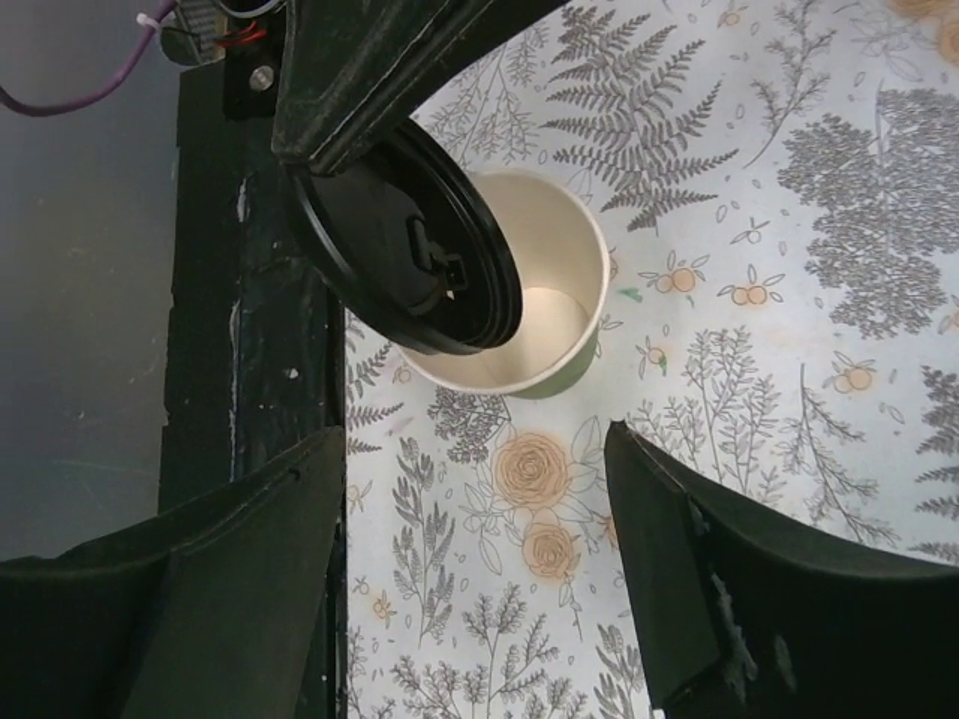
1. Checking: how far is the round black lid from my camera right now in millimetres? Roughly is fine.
179
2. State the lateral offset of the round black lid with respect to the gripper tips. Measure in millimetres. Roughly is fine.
24 to the left
